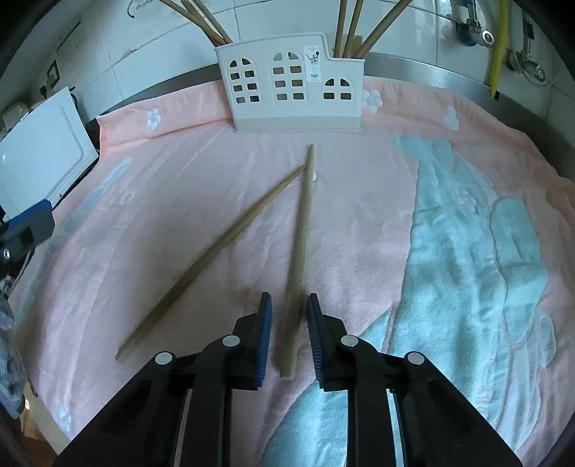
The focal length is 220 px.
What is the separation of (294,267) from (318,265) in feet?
0.052

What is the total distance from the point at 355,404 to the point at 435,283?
111 millimetres

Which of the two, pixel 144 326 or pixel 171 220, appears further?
pixel 171 220

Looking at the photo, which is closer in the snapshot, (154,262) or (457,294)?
(457,294)

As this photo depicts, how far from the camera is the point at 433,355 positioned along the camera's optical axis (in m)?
0.097

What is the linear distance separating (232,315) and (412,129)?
353 millimetres

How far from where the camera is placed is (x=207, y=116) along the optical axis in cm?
33.0

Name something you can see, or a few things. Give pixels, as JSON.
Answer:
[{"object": "counter", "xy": [424, 73]}]

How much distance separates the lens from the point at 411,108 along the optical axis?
0.262m

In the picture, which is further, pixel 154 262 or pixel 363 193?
pixel 363 193

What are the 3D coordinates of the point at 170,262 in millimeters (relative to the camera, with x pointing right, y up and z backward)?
(-94, -14, -161)

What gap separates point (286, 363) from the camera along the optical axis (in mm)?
109

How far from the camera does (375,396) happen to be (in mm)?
51

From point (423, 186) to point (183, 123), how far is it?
0.410m

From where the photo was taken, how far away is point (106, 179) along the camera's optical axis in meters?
0.300

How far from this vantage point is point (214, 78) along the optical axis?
291mm

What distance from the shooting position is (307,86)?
0.229 m

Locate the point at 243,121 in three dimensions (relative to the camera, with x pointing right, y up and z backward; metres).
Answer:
(-0.065, 0.183, -0.289)
